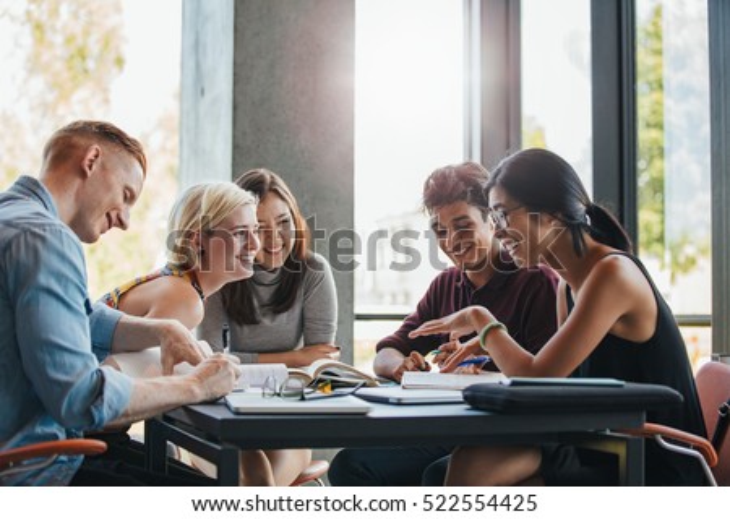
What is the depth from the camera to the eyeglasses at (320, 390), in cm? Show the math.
Edges: (262, 392), (364, 386)
True span across the line of sight ~ 20.5 cm
Apparent span = sqrt((364 - 262)**2 + (392 - 386)**2) = 102 px
Focal length ~ 920 px
Distance = focal length * true span / apparent span = 920 * 20.5 / 102 = 184.9 cm
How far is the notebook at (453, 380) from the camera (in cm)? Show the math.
Edges: (401, 379), (504, 380)
True span across the line of sight ~ 23.7 cm
Apparent span = sqrt((504 - 401)**2 + (380 - 379)**2) = 103 px
Distance = focal length * true span / apparent span = 920 * 23.7 / 103 = 211.7 cm
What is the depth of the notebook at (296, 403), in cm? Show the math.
Edges: (225, 403), (370, 403)
True span across the line of sight ~ 25.1 cm
Apparent span = 370 - 225 = 145 px
Distance = focal length * true span / apparent span = 920 * 25.1 / 145 = 159.3 cm
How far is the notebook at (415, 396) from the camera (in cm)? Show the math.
Edges: (356, 395), (462, 395)
True span across the line of sight ~ 21.0 cm
Apparent span = 462 - 356 = 106 px
Distance = focal length * true span / apparent span = 920 * 21.0 / 106 = 182.3 cm
